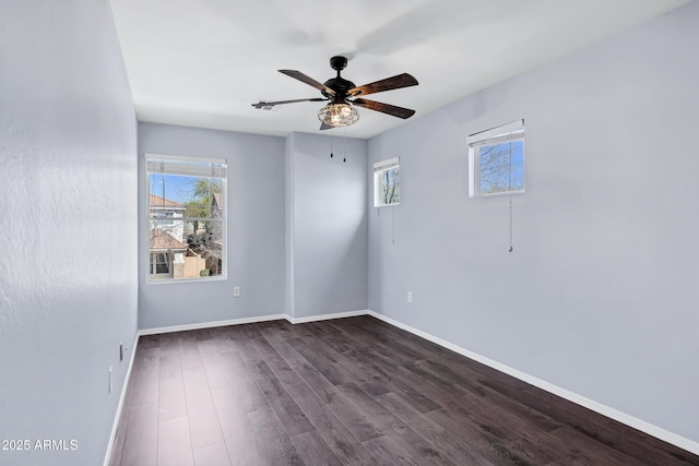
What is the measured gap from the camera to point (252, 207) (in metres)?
5.19

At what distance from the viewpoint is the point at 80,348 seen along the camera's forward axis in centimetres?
148

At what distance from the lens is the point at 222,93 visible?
3627 millimetres

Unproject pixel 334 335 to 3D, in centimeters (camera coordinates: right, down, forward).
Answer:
(-18, 124, 456)

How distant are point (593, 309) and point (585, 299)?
0.08 metres

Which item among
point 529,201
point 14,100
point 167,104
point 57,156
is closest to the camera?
point 14,100

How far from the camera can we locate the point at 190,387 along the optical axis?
311cm

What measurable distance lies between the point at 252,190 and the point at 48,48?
411cm

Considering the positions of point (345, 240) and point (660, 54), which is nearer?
point (660, 54)

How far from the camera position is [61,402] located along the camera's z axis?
1209 mm

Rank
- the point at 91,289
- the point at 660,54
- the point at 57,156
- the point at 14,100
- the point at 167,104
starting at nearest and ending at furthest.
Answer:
1. the point at 14,100
2. the point at 57,156
3. the point at 91,289
4. the point at 660,54
5. the point at 167,104

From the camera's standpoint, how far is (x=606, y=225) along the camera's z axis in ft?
8.69

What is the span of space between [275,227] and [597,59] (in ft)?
13.2

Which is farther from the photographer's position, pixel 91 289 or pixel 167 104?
pixel 167 104

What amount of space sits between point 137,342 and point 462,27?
4.40 m

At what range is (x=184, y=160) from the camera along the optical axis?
4805mm

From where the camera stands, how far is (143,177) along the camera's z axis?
456 cm

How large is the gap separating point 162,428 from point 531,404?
2587mm

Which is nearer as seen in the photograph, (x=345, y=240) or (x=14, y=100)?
(x=14, y=100)

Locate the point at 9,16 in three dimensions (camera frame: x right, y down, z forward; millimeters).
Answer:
(-738, -469, 821)

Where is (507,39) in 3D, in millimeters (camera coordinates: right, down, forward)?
(1104, -1352, 2648)

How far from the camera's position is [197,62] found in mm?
2963

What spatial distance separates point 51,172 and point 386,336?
3.90 metres
